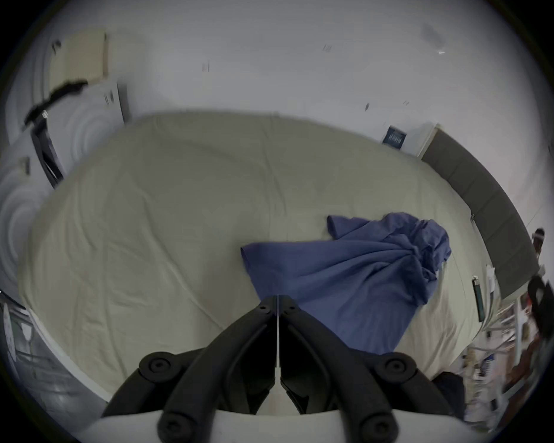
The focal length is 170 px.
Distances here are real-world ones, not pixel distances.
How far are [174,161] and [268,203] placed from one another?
0.284 meters

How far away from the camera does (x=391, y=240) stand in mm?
298

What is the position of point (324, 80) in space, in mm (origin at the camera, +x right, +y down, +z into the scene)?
(266, -801, 712)

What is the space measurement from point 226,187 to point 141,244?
0.657 ft

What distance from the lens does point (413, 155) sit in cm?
92.6

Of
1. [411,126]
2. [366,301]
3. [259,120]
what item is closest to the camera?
[366,301]

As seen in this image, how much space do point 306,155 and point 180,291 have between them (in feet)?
1.562

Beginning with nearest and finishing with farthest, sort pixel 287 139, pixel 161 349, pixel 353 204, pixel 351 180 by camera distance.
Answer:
pixel 161 349, pixel 353 204, pixel 351 180, pixel 287 139

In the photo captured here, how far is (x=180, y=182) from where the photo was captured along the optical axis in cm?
32.7

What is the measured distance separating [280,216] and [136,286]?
0.908 feet

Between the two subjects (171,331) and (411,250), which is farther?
(411,250)

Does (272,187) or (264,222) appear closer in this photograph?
(264,222)

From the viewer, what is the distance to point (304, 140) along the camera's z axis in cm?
57.9

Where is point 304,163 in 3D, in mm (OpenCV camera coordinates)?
(77, -166, 454)

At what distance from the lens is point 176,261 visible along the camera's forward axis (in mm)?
225

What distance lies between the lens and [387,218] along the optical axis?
337 millimetres

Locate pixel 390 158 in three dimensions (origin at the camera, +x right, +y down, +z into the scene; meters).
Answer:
(0.570, -0.322, 0.688)

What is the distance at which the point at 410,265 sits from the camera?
0.254m

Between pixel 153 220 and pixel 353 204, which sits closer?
pixel 153 220

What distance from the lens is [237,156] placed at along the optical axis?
1.380ft

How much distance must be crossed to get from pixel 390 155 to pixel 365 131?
32.2 centimetres

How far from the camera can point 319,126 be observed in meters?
0.770

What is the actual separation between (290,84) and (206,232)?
37.03 inches
